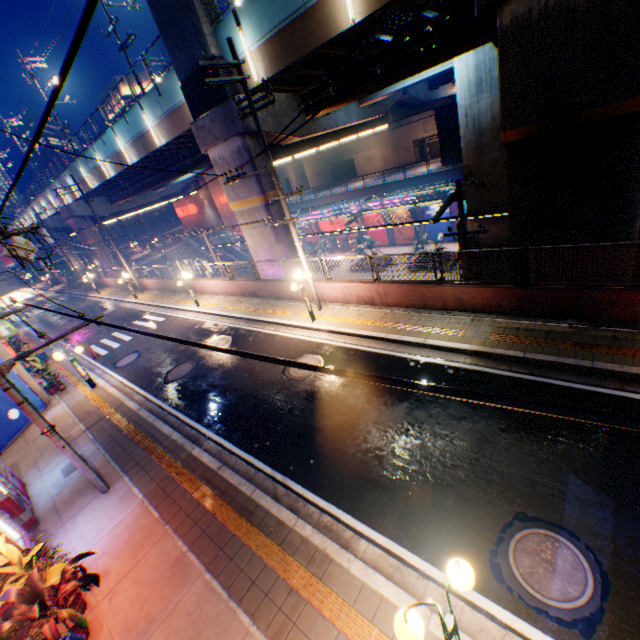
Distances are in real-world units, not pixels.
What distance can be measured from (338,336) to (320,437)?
4843mm

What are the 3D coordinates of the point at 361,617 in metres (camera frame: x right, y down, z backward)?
(0.63, 4.49, -4.82)

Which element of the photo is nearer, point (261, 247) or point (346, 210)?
point (261, 247)

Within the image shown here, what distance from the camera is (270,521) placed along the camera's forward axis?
21.6 ft

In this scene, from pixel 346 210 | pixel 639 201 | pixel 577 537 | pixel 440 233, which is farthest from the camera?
pixel 346 210

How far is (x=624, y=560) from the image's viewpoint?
4676mm

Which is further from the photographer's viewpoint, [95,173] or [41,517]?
[95,173]

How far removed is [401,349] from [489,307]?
3114 millimetres

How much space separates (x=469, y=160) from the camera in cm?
1825

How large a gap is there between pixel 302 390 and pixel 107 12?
23.7 m

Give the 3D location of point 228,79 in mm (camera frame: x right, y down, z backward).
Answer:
(-2888, -7592, -10102)

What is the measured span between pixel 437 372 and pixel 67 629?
966 centimetres

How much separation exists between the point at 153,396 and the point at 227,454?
573 cm

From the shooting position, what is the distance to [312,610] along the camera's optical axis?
5.09 metres

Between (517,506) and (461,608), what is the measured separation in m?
1.95

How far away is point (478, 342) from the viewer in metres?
9.46

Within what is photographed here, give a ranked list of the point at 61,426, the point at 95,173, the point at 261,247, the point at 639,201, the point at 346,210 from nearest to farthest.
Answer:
the point at 639,201, the point at 61,426, the point at 261,247, the point at 95,173, the point at 346,210

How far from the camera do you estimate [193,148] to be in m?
23.3

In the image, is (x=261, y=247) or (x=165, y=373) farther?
(x=261, y=247)

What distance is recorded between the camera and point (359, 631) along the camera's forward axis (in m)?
4.70

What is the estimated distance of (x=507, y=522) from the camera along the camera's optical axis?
5516mm

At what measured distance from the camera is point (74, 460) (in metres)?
8.05

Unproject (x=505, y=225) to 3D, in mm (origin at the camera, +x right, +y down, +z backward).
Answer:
(10960, -5583, -18906)
